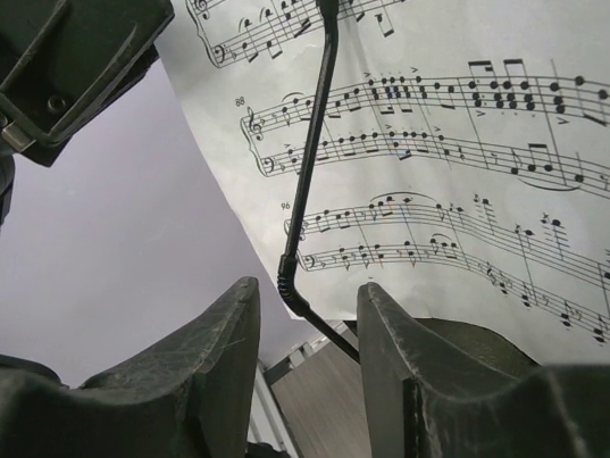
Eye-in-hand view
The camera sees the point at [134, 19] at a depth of 15 cm.
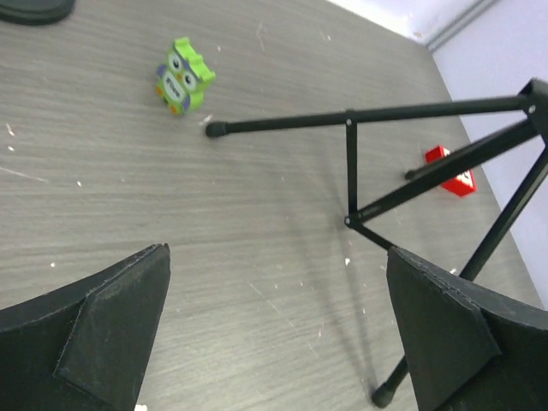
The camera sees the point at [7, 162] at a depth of 29 cm.
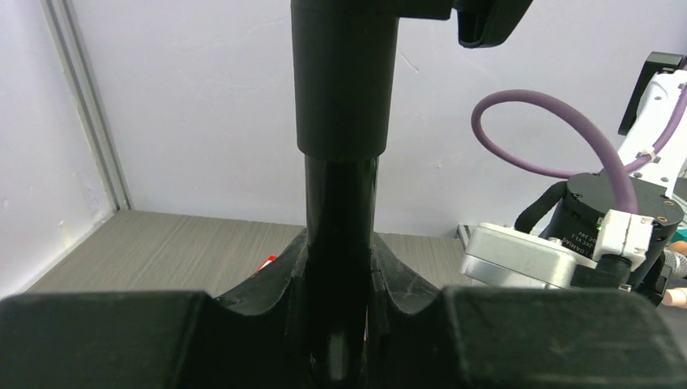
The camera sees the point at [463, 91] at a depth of 59 cm.
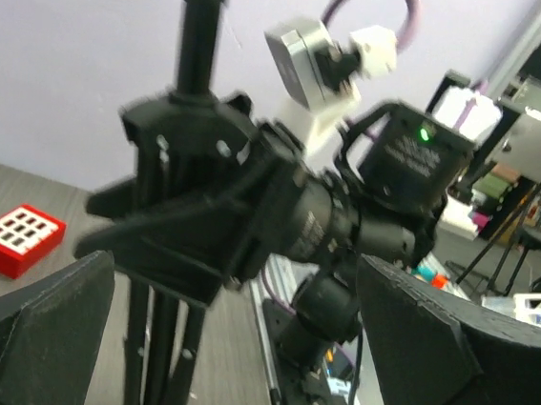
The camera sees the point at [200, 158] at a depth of 21 cm.
